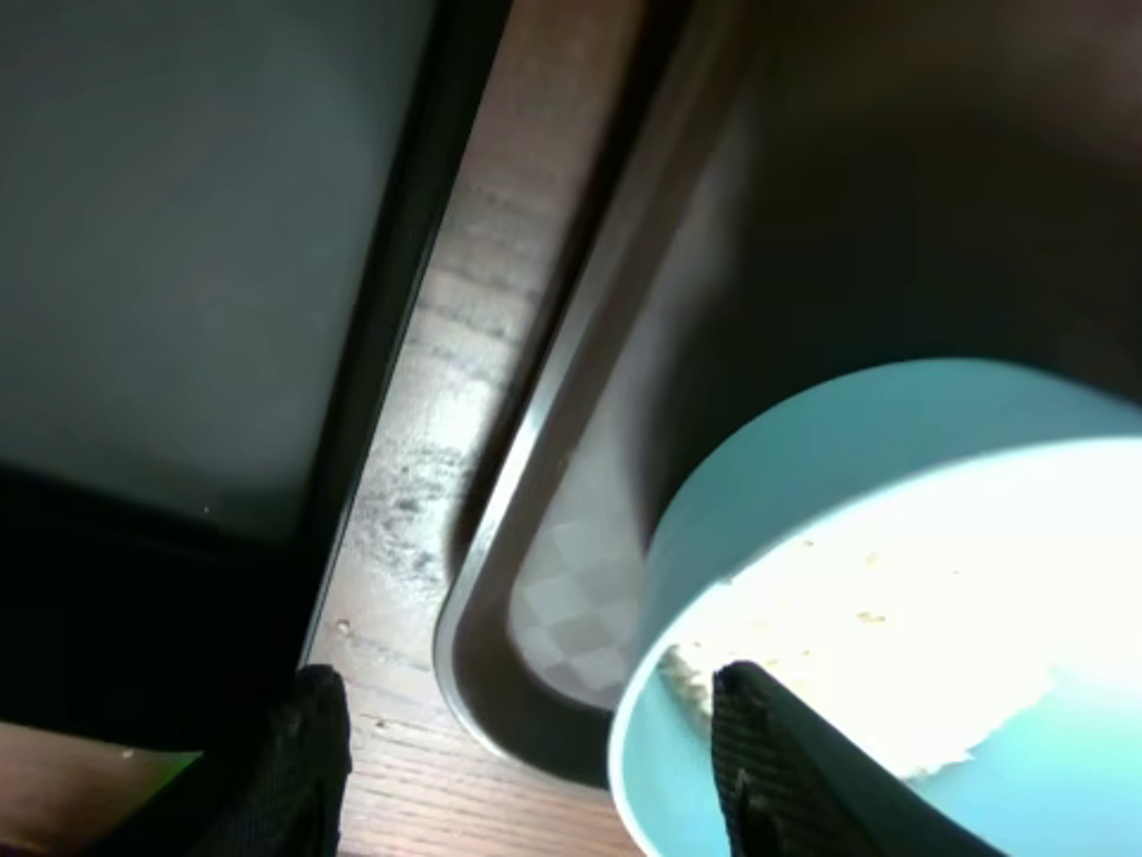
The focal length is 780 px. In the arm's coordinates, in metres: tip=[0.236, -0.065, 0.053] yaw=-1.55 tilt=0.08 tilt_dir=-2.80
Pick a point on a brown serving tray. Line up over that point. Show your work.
Brown serving tray: at (933, 179)
Going straight down, the gripper lands at: (517, 449)
Error right in the image ≈ 0.066 m
Error up in the image ≈ 0.050 m
Image right, in the arm's axes = (cos(yaw), sin(yaw)) = (cos(-1.55), sin(-1.55)) = (0.021, -1.000)
Image up, in the arm's axes = (-sin(yaw), cos(yaw)) = (1.000, 0.021)
Move = error right × image right + error up × image up = 0.066 × (0.021, -1.000) + 0.050 × (1.000, 0.021) = (0.051, -0.065) m
New position = tip + move = (0.236, -0.065) + (0.051, -0.065) = (0.287, -0.130) m
Length of the move = √(0.051² + (-0.065)²) = 0.083 m
Lined up already (within 0.02 m)? 0.083 ≥ 0.02, so no
